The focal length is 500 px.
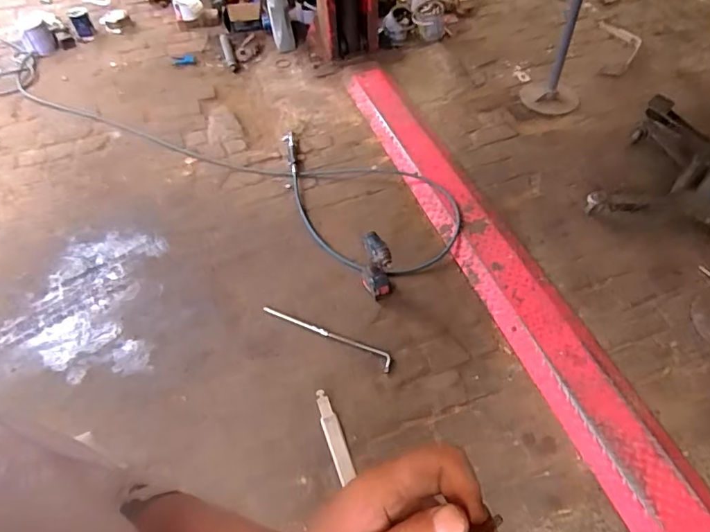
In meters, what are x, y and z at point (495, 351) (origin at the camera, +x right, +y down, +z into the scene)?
(0.471, 0.286, 1.644)

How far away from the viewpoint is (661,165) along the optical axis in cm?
203.3

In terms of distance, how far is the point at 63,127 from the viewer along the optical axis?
2414mm

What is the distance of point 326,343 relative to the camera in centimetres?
170.7

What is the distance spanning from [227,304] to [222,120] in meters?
1.040

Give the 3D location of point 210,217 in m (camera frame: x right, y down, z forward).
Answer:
(-0.566, -0.192, 1.986)

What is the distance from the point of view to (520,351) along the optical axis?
1.621 metres

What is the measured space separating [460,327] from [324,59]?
171.0 centimetres

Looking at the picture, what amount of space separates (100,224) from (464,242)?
4.689 ft

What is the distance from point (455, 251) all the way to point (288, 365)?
754mm

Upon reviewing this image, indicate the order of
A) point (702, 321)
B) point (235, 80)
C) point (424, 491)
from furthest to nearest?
point (235, 80) → point (702, 321) → point (424, 491)

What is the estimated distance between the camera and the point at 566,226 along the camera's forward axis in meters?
1.976

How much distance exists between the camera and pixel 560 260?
1.889 meters

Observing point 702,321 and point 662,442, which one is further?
point 702,321

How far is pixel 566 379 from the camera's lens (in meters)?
1.526

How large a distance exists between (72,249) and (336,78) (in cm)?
151.5

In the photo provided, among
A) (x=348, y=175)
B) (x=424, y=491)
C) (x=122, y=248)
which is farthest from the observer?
(x=348, y=175)

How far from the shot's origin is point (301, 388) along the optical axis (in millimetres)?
1632

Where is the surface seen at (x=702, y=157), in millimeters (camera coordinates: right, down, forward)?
(1358, -424, 1882)

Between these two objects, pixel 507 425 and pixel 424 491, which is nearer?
pixel 424 491

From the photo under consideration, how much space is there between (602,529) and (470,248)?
0.992 m

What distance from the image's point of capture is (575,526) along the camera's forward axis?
4.330 ft

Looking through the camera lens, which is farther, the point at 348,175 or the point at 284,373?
the point at 348,175
